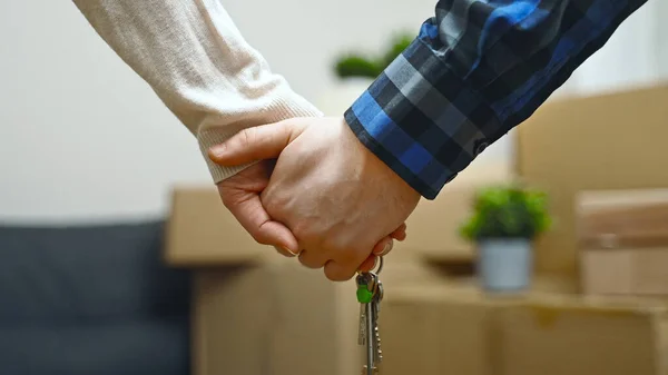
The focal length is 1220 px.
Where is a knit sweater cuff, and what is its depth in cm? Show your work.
Location: (255, 119)
Edge pixels: (203, 156), (305, 99)
Apparent size = sqrt((305 - 203)^2 + (156 - 99)^2) = 117 px
Real size ≈ 8.9 cm
Depth = focal length * real size / apparent size = 1220 * 8.9 / 117 = 92.8 cm
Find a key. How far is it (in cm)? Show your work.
Location: (375, 322)
Edge pixels: (376, 363), (377, 280)
Apparent size = sqrt((377 - 376)^2 + (363 - 280)^2) = 83 px
Real size ≈ 5.8 cm
Depth = focal length * real size / apparent size = 1220 * 5.8 / 83 = 85.3 cm
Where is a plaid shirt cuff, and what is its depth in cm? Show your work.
Location: (423, 120)
Edge pixels: (379, 77), (468, 164)
Apparent size = sqrt((468 - 379)^2 + (164 - 77)^2) = 124 px
Real size ≈ 8.6 cm
Depth = focal length * real size / apparent size = 1220 * 8.6 / 124 = 84.6 cm
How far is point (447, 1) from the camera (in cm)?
84.1
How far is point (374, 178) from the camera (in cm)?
87.0
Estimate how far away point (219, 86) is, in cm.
90.6
